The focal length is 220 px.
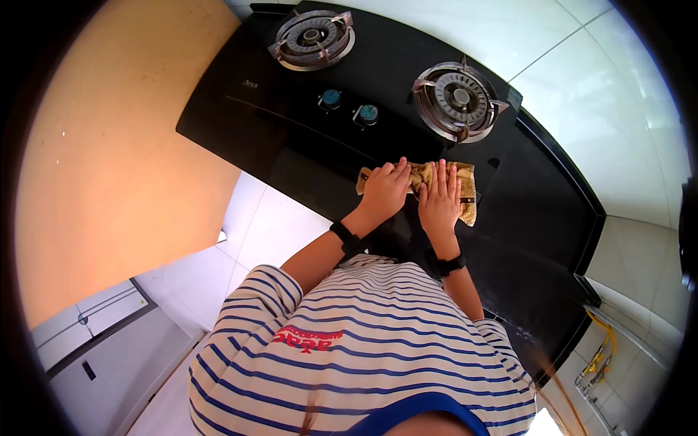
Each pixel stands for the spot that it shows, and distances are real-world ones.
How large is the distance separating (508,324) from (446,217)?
1.706 ft

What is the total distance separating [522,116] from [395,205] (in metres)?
0.530

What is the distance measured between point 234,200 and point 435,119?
1345 mm

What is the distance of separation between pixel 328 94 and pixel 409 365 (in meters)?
0.489

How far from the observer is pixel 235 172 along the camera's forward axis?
111.8 cm

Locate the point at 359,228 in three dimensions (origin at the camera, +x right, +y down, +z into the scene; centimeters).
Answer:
(0.6, -1.0, 40.9)

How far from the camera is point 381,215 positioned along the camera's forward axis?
1.372 feet

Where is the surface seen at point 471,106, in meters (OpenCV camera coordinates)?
(0.276, -0.306, 0.421)

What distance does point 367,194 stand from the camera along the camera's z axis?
42.6 centimetres

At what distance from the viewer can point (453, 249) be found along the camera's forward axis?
0.423m

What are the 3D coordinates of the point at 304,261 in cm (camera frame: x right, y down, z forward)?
(-9.0, 4.8, 37.8)

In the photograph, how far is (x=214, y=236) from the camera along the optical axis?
51.38 inches

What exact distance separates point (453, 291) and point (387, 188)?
0.241 metres

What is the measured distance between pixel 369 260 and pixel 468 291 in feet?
0.833

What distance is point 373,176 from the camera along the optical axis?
43.2 cm

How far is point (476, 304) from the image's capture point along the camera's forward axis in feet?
1.298

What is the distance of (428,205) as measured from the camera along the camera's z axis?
0.446 meters

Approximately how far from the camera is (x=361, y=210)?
0.417 meters
